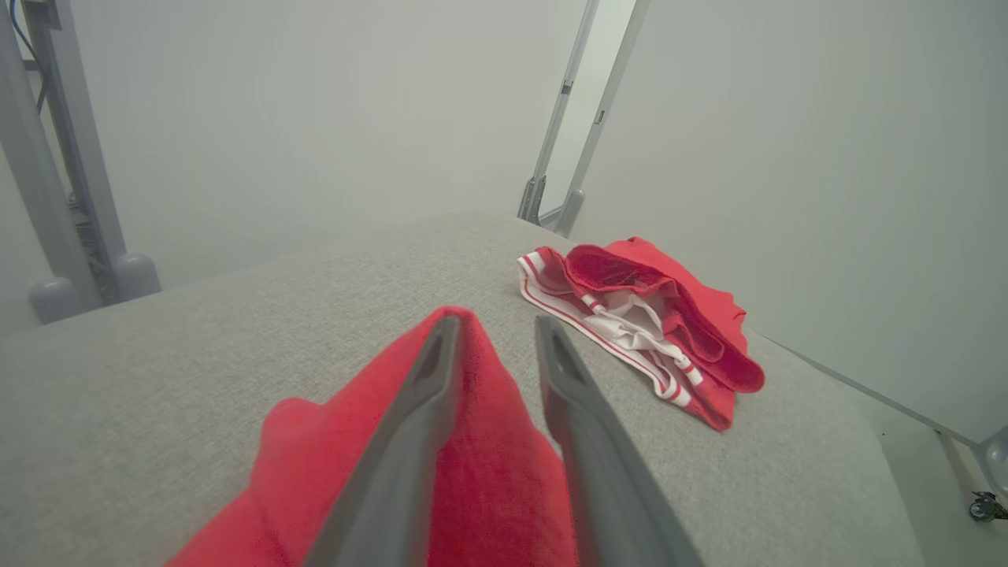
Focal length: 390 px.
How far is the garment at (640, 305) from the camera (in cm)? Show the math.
Real span ≈ 16.5 cm
Opposite edges: (569, 253), (756, 391)
Apparent span = √((756 − 569)² + (391 − 253)²) = 232 px
Distance from the camera = focal length × real span / apparent span = 390 × 16.5 / 232 = 27.7 cm
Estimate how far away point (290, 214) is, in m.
0.58
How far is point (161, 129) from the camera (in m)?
0.40
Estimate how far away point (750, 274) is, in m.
0.93
